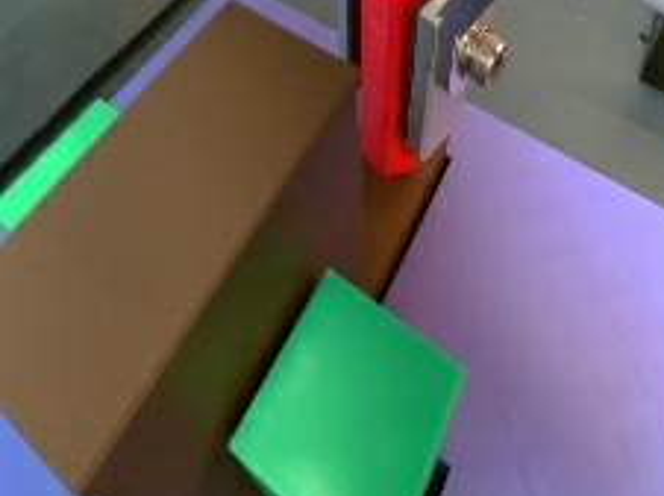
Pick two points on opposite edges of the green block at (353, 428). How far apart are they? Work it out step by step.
Real span ~ 3.0 cm
Endpoints: (265, 378), (429, 471)
Span in the image = sqrt((429 - 265)**2 + (471 - 378)**2) = 189 px
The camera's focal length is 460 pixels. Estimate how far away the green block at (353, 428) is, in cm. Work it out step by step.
Depth = focal length * real span / span in the image = 460 * 3.0 / 189 = 7.3 cm
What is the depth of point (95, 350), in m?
0.058
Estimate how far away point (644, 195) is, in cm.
22.9
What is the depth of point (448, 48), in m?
0.116
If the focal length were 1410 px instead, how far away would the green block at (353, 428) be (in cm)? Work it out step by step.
Depth = focal length * real span / span in the image = 1410 * 3.0 / 189 = 22.4 cm
